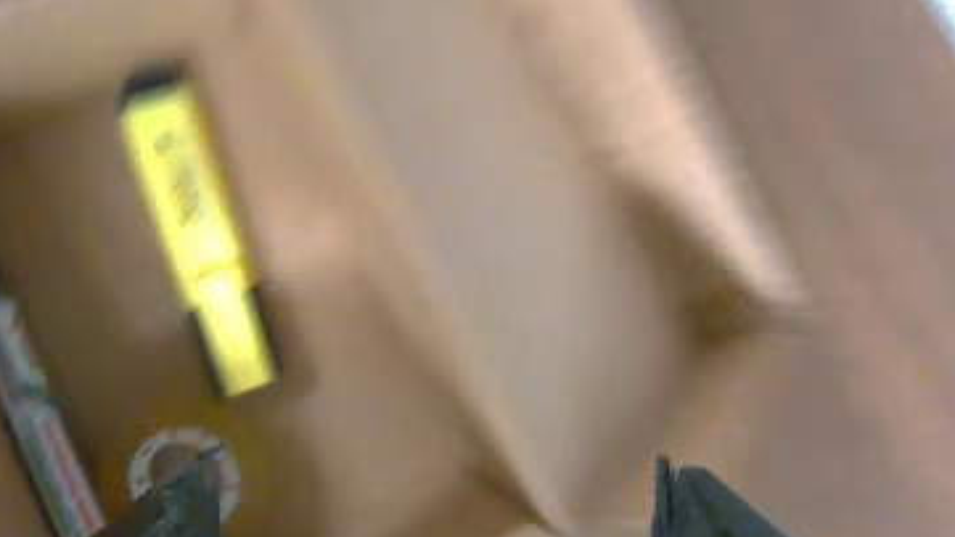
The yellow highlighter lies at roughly 30cm from the camera.
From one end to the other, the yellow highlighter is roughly 12cm.
